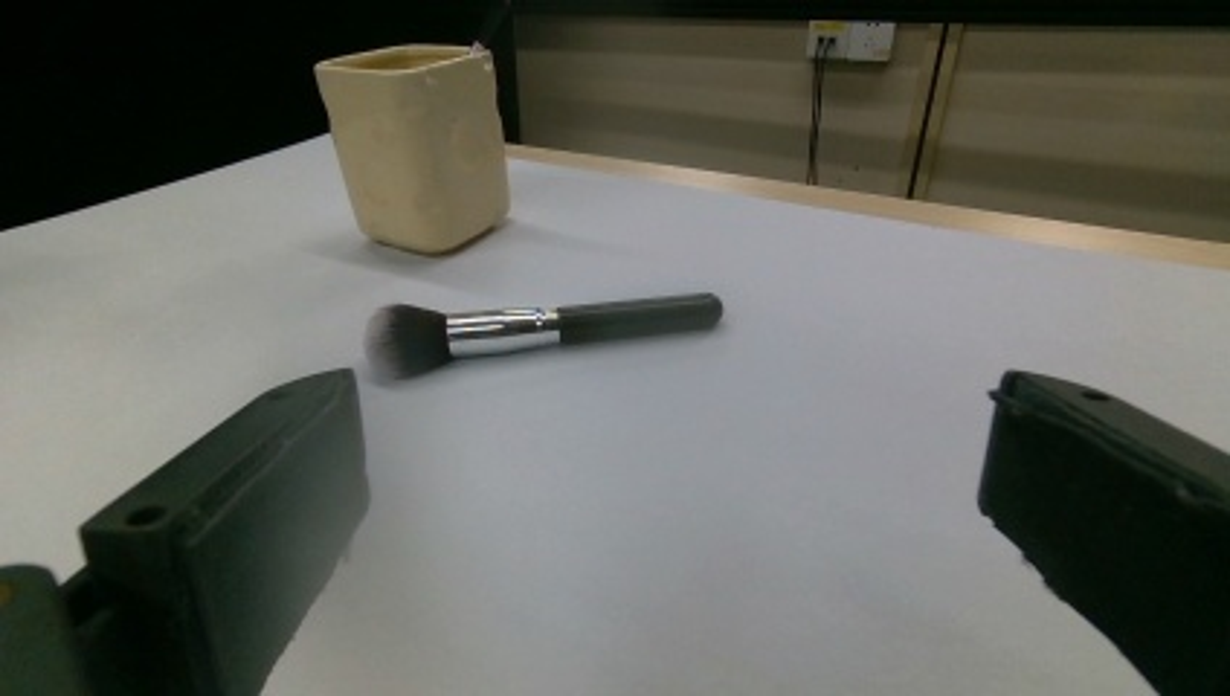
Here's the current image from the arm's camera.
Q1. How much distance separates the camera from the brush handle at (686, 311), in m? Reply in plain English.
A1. Along the camera's viewing axis, the brush handle at (686, 311) is 0.299 metres out.

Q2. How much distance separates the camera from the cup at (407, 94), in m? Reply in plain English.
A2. Along the camera's viewing axis, the cup at (407, 94) is 0.333 metres out.

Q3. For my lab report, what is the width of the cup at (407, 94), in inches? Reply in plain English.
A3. In reality, the cup at (407, 94) is 3.8 inches wide.

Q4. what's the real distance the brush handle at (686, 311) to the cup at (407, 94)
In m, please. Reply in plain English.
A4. The distance of the brush handle at (686, 311) from the cup at (407, 94) is about 0.188 metres.

